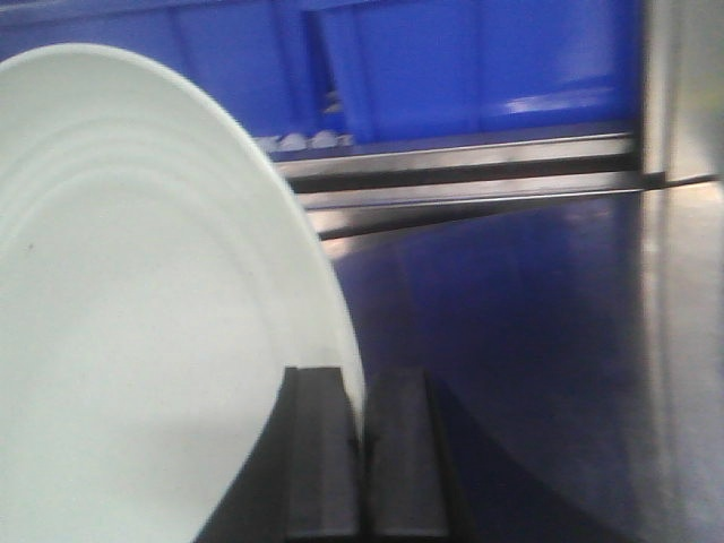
The camera sees the surface at (136, 384) at a depth of 161mm.
The surface at (136, 384) lies at a distance from the surface at (248, 32) of about 460mm.
The surface at (174, 130) is at a depth of 136mm.
Measured in 3D, the distance from the surface at (174, 130) to the surface at (235, 441) is 81mm.
